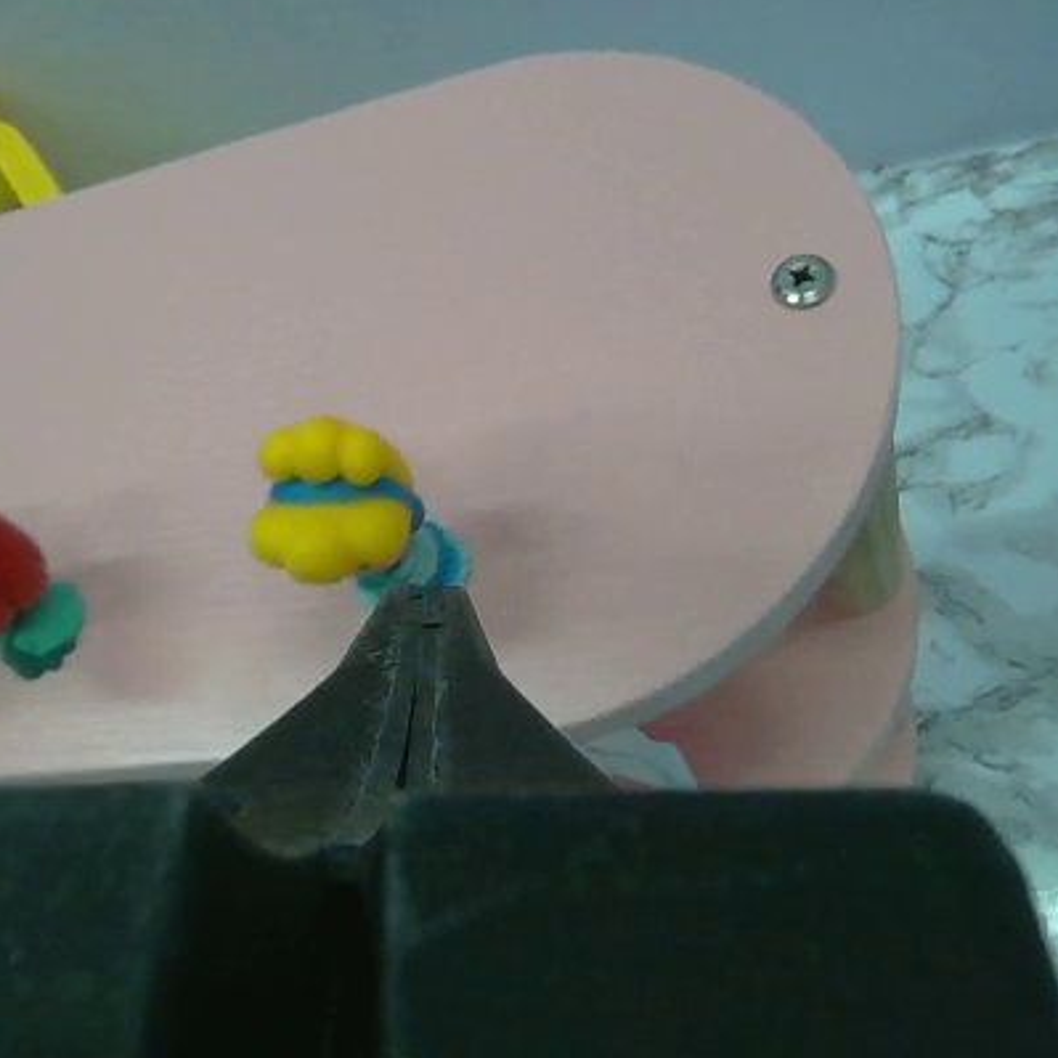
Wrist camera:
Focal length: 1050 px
Does the yellow-and-blue toy seen at (x=343, y=518) measure under 6 centimeters across?
Answer:
Yes
left or right: which way should the yellow-and-blue toy seen at (x=343, y=518) move to be centred horizontally in the shot?
Answer:
Right
